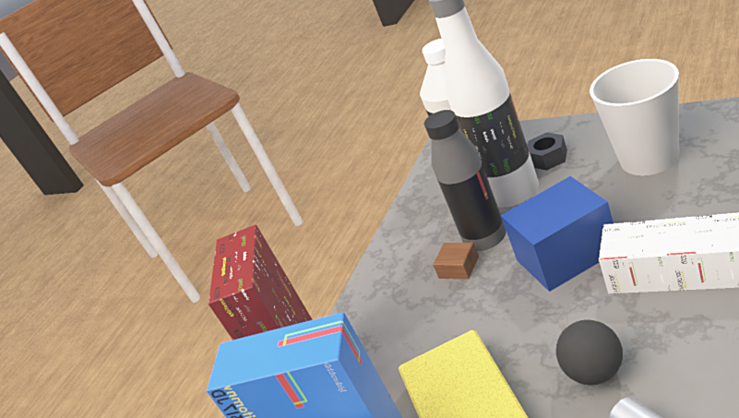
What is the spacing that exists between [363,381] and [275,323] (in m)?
0.11

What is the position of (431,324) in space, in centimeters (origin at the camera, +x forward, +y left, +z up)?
(70.5, -5.7, -10.7)

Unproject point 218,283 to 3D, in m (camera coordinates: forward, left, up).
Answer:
(0.568, 0.113, -0.056)

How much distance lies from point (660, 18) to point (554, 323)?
6.951ft

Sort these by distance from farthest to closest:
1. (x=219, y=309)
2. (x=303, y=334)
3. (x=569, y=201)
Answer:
(x=569, y=201) → (x=219, y=309) → (x=303, y=334)

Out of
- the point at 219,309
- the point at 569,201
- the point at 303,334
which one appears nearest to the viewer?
the point at 303,334

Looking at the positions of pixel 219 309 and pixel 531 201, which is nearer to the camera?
pixel 219 309

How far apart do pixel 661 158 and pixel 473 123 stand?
18.4 cm

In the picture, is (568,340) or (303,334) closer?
(303,334)

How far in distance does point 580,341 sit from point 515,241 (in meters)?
0.15

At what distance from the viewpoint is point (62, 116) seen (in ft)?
7.29

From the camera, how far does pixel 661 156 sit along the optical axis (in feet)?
2.43

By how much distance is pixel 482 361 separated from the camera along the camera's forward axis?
2.002 ft

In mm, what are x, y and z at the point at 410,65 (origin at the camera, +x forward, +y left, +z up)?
(2928, -155, 548)

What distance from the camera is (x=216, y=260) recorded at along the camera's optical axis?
1.953 feet

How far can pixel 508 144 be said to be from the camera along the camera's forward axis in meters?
0.76

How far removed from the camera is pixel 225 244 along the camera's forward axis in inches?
23.97

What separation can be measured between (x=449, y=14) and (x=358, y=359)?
13.87 inches

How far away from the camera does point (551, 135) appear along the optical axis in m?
0.84

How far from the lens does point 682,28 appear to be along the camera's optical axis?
238.4 centimetres

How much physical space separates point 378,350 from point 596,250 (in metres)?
0.22

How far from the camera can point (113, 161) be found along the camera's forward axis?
203.0 cm

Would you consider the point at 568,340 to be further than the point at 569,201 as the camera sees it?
No
